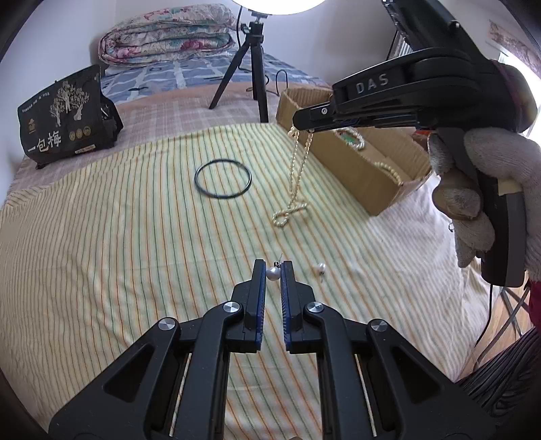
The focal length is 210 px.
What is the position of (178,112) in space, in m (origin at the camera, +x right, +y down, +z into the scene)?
(-0.183, -0.197, 0.346)

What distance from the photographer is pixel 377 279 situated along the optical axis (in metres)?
0.193

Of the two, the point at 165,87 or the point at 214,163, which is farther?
the point at 165,87

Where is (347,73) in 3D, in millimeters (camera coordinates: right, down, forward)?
(776, -1428, 1673)

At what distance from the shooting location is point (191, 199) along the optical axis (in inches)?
8.66

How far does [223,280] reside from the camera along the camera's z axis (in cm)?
17.1

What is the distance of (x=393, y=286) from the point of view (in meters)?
0.188

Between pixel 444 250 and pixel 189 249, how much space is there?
0.342 metres

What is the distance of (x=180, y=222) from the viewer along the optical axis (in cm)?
20.0

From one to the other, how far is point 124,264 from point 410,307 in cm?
30.0

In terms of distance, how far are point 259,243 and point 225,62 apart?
3.006 ft

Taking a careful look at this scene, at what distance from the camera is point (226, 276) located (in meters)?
0.173

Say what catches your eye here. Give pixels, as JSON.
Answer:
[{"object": "grey-white knit glove", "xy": [498, 152]}]

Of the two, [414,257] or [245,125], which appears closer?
[414,257]

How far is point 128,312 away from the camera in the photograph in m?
0.133

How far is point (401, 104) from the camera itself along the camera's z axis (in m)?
0.080

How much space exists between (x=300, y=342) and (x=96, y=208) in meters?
0.257

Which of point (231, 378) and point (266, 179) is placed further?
point (266, 179)
